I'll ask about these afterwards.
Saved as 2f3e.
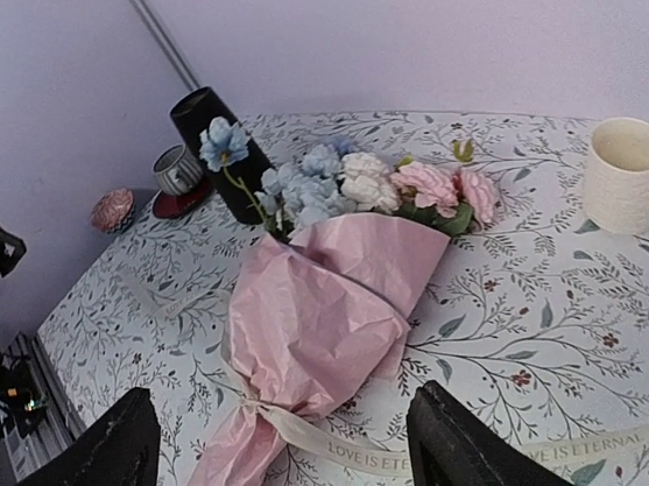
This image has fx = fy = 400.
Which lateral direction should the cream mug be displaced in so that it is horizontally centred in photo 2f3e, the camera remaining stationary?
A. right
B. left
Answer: B
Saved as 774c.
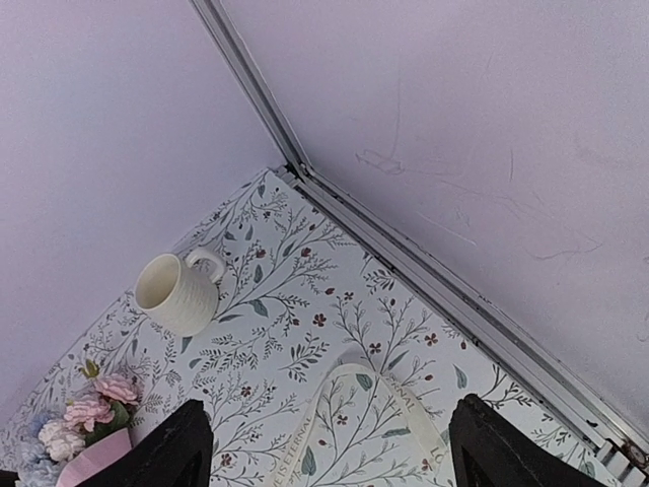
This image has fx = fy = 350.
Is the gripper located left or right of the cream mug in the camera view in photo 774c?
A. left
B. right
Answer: B
